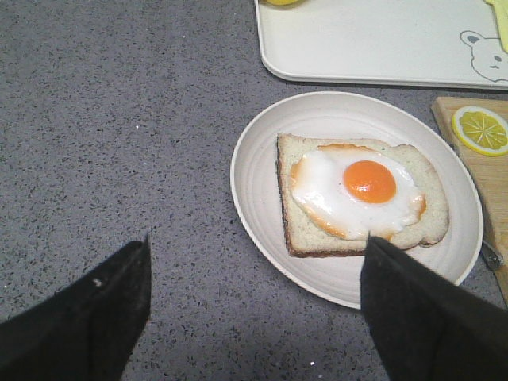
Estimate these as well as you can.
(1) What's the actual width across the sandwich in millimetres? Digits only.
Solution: 135
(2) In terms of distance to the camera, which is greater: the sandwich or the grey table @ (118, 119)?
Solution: grey table
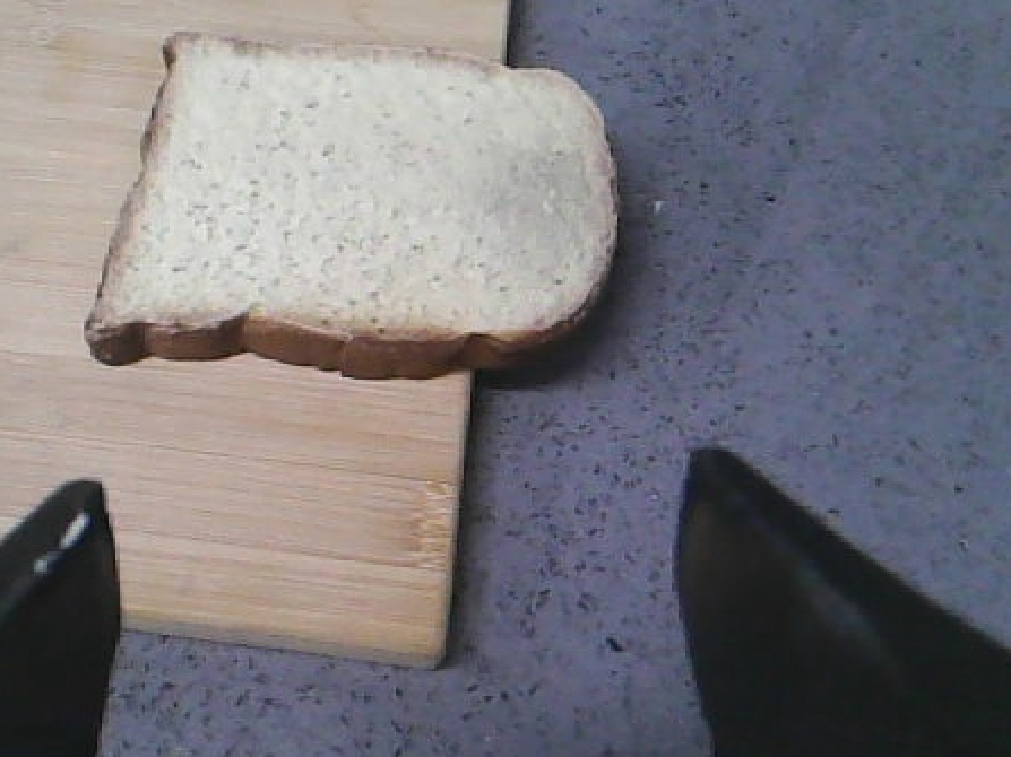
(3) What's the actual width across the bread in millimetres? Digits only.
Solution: 137
